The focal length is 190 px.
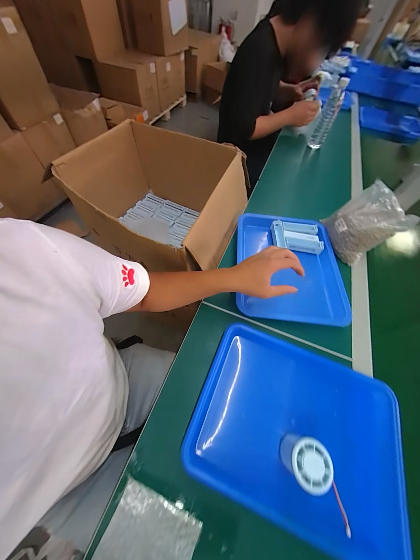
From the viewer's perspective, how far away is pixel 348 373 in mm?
371

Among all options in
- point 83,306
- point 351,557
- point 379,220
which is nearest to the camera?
point 83,306

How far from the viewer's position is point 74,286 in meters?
0.209

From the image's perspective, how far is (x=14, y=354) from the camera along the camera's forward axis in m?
0.165

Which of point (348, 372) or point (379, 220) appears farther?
point (379, 220)

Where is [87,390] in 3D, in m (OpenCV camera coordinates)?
(-0.165, 0.149, 0.258)

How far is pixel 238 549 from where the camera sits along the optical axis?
268 millimetres

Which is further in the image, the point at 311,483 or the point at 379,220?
the point at 379,220

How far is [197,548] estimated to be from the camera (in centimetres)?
26.4

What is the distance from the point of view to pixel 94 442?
0.311m

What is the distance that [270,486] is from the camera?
0.970 ft

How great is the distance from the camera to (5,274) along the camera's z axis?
0.165 metres

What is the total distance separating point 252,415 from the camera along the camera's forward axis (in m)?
0.369

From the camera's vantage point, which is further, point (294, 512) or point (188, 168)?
point (188, 168)

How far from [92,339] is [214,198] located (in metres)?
0.384

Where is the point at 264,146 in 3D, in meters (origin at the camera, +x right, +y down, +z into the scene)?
(0.272, -0.665, 0.949)

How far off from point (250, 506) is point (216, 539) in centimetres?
6.5

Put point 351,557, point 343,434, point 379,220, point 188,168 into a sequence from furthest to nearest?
point 188,168 → point 379,220 → point 343,434 → point 351,557

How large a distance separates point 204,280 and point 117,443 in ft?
1.355

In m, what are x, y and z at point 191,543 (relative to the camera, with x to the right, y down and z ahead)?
(-0.026, 0.365, 0.264)

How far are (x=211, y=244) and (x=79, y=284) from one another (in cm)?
33.4

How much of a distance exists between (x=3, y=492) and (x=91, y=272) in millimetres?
227
